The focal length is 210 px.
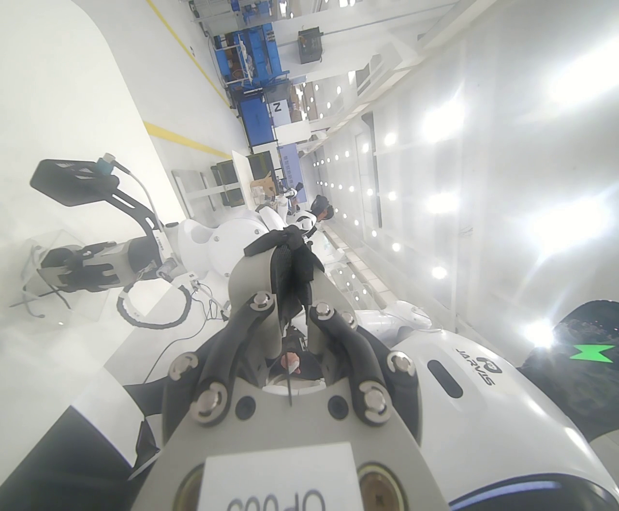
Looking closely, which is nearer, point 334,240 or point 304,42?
point 304,42

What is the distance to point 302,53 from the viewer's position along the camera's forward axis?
14.908 ft

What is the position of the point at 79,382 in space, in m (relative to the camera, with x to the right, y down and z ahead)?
(-0.295, 0.174, 0.292)

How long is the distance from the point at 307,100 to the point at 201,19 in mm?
3199

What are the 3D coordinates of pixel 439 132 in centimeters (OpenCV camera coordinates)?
(262.7, -224.4, 400.3)

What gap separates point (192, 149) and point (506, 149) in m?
4.28

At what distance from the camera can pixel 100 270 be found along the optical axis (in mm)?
242

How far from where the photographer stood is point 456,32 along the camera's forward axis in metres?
3.49

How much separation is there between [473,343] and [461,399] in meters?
0.13

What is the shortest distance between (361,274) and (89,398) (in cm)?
628.6

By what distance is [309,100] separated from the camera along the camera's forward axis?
629.1cm

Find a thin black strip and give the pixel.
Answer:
(289, 387)

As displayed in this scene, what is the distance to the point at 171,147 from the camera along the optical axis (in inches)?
82.94

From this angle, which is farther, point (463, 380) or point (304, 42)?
point (304, 42)

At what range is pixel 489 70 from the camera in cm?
312.6

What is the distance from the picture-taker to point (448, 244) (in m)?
4.24

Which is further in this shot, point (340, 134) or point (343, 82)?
point (340, 134)

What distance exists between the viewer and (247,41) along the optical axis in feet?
14.59
